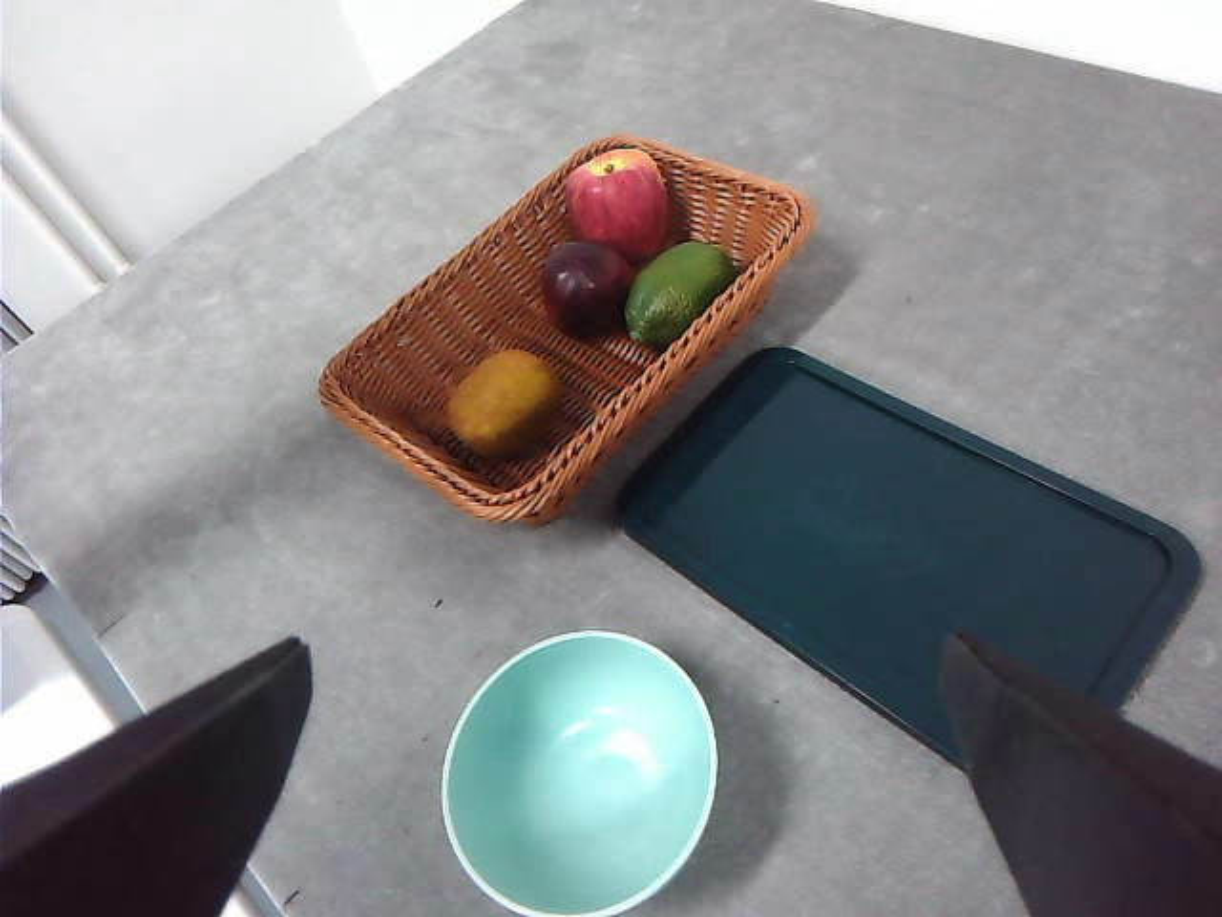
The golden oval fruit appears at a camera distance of five hundred four millimetres.
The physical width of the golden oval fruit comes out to sixty-one millimetres.
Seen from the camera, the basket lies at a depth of five hundred seventy-four millimetres.
